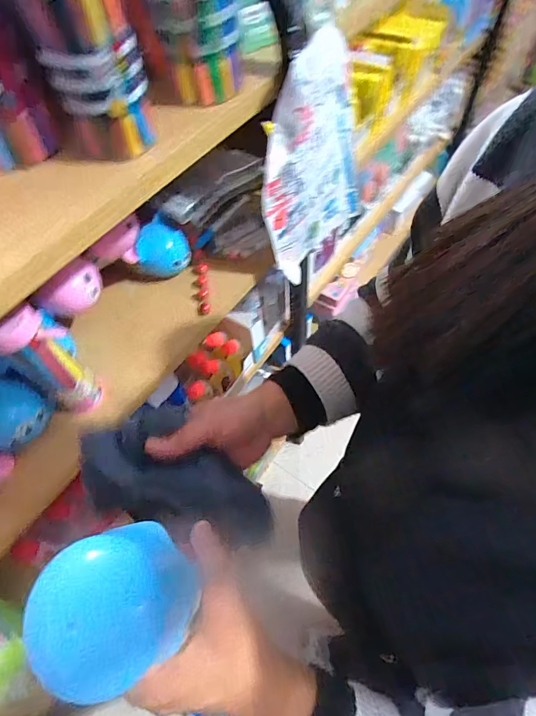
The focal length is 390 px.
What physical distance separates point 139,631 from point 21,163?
1.341ft

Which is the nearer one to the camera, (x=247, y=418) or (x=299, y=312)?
(x=247, y=418)

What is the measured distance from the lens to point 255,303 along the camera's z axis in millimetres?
759

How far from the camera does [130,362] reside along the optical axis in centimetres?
55.5

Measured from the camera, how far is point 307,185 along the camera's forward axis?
21.34 inches

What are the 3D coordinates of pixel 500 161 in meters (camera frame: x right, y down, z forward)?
(0.145, -0.122, 0.246)

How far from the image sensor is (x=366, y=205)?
961 mm

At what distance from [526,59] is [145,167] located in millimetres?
1905

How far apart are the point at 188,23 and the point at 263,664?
50.4 cm

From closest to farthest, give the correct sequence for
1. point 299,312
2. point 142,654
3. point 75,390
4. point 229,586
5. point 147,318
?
point 142,654 < point 229,586 < point 75,390 < point 147,318 < point 299,312

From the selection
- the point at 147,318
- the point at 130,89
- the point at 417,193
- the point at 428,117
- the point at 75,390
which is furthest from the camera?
the point at 417,193

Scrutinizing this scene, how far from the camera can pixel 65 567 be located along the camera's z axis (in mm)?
198

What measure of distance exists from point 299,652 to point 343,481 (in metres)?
0.14

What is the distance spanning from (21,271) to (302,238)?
405 millimetres

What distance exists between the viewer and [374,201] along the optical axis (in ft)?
3.25

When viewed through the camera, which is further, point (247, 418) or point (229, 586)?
point (247, 418)

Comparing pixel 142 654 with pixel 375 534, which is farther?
pixel 375 534

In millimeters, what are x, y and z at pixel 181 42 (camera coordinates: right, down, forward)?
(-79, -288, 361)

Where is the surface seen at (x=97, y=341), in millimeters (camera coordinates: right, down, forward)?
(-243, -23, 562)

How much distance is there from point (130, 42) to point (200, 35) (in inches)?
2.95

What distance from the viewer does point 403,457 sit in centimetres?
35.9

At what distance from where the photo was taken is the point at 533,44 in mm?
1529

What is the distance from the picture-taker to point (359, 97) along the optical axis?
681 millimetres
